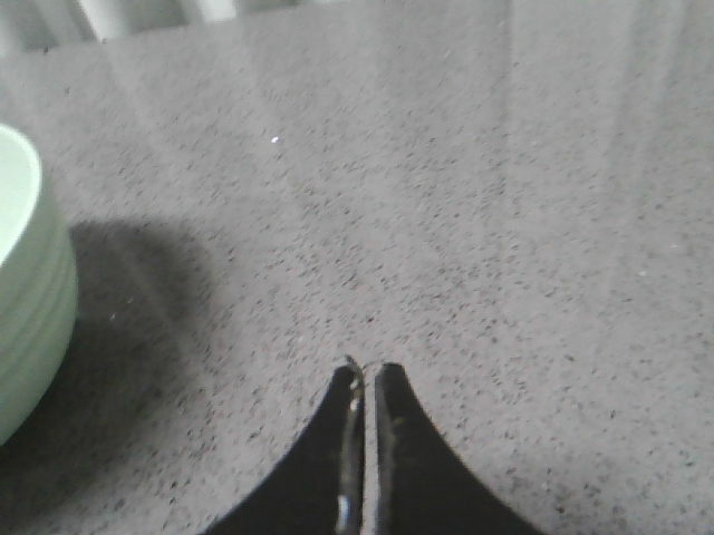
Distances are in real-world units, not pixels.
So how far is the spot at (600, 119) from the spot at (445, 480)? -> 33.6 cm
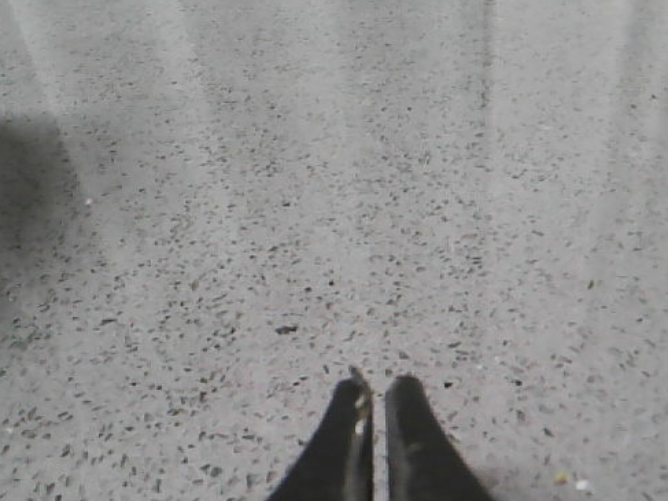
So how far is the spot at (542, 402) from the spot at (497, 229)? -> 7.3 cm
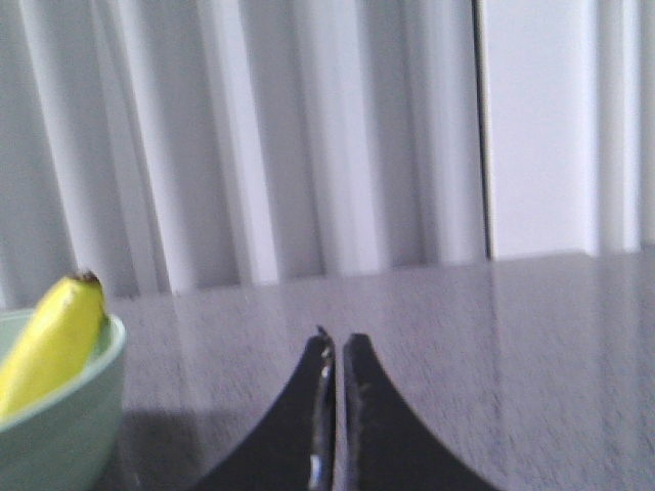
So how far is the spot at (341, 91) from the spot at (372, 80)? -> 4.2 cm
